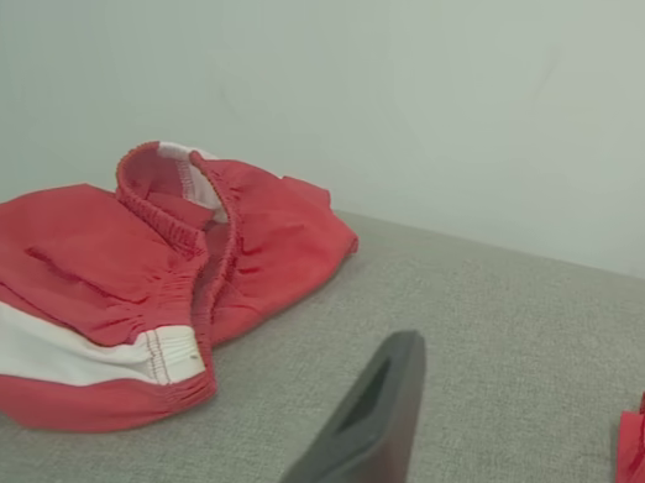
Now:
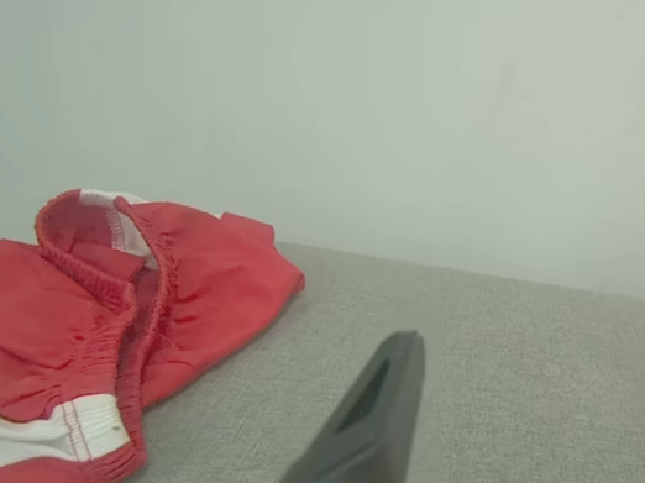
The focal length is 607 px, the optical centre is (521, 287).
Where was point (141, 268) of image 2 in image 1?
[209, 220]
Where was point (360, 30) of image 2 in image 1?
[416, 9]
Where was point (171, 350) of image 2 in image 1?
[237, 296]
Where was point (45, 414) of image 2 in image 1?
[129, 340]
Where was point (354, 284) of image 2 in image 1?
[401, 251]
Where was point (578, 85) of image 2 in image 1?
[625, 74]
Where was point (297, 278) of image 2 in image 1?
[351, 241]
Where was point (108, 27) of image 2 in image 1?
out of view
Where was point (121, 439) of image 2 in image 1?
[198, 367]
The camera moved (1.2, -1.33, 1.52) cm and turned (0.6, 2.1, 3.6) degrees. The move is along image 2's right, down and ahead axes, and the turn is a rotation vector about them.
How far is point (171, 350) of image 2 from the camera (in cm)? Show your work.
Match in image 1: (237, 296)
Lens distortion: small
With the camera's turn undone = (237, 296) rotated by (-0.6, -2.1, -3.6) degrees = (211, 321)
Parallax in x = 211 − 171 = 40 px
Pixels from centre = 211 − 521 = -310 px
Depth = (focal length × move right − pixels from centre × move ahead) / parallax = (607 × 1.2 − (-310) × 1.52) / 40 = (728.4 − (-471.2)) / 40 = 1199.6 / 40 = 30.0 cm
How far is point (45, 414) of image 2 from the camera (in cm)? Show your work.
Match in image 1: (129, 340)
Lens distortion: too large to triangulate
Depth by eye ≈ 22.2 cm
